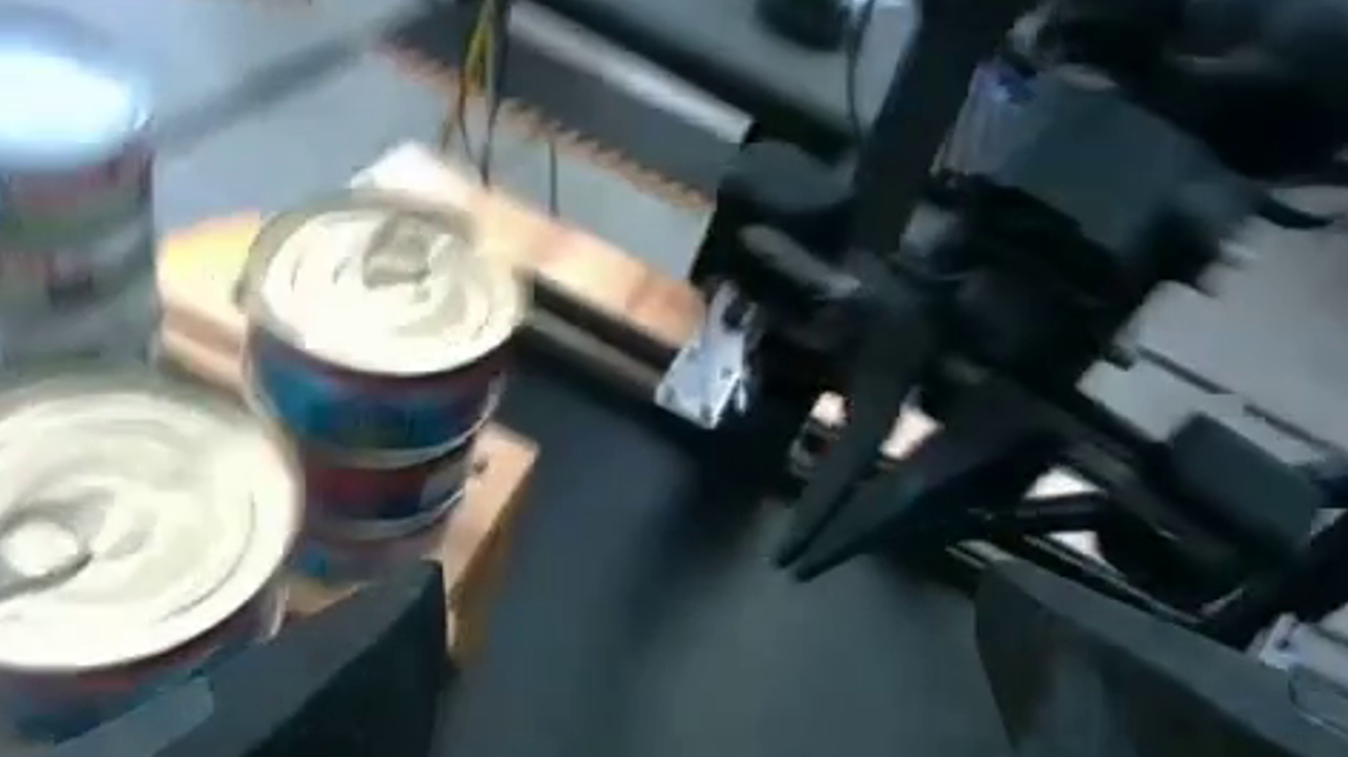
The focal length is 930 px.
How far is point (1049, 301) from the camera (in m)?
0.26
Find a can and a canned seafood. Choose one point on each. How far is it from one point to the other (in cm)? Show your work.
Can: pixel (84, 515), depth ~ 21.0 cm
Canned seafood: pixel (381, 301), depth ~ 28.5 cm
Gap across the image ~ 7.7 cm
Depth gap = 28.5 - 21.0 = 7.5 cm
Straight-line distance = sqrt(gap across the image**2 + depth gap**2) = sqrt(7.7**2 + 7.5**2) = 10.7 cm
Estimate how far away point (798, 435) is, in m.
0.70
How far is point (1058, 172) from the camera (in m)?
0.22
